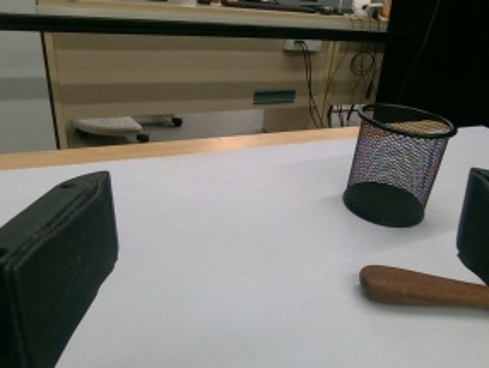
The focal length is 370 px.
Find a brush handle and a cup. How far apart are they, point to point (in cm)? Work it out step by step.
Brush handle: pixel (423, 286), depth: about 26.2 cm
Cup: pixel (395, 163), depth: about 33.4 cm
Difference across the image: about 8.8 cm
Depth difference = 33.4 - 26.2 = 7.2 cm
Straight-line distance = sqrt(difference across the image^2 + depth difference^2) = sqrt(8.8^2 + 7.2^2) = 11.4 cm
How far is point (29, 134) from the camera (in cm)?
130.5
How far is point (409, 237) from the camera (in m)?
0.342
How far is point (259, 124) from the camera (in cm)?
241.9
